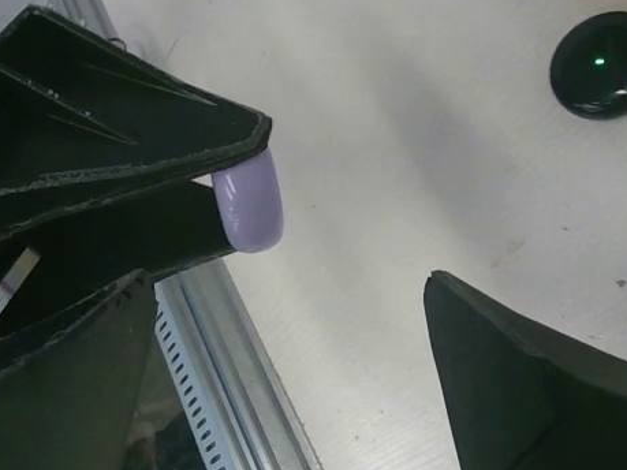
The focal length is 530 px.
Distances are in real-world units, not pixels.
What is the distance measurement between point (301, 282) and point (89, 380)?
0.954ft

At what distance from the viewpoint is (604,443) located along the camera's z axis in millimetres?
67

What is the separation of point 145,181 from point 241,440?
0.339 meters

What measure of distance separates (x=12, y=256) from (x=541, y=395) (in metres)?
0.182

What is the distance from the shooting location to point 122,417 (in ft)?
0.393

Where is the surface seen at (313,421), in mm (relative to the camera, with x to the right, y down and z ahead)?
(0, 132, 382)

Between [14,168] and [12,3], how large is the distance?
68.6 centimetres

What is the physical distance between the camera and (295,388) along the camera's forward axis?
393mm

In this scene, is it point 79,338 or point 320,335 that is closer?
point 79,338

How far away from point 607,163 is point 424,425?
0.179 meters

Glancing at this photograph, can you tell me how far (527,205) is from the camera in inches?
11.13

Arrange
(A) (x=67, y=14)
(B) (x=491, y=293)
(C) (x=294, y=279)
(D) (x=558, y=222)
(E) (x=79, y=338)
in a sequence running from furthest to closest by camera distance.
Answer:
(A) (x=67, y=14), (C) (x=294, y=279), (B) (x=491, y=293), (D) (x=558, y=222), (E) (x=79, y=338)

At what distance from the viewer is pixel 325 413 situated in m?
0.374

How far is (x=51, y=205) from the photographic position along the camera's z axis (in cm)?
14.2

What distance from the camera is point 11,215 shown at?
13.9cm

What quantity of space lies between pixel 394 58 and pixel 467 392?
0.265 meters

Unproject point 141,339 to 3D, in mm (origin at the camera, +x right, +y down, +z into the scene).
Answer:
(-44, 27, 135)

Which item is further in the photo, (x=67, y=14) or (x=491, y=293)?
(x=67, y=14)

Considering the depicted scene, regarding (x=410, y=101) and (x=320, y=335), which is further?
(x=320, y=335)

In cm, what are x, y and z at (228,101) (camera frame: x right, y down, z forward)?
(-2.6, -4.1, 16.0)

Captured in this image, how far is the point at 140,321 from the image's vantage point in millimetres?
133

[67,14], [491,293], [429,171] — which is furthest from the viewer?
[67,14]

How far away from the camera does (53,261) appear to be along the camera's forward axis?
0.197 m
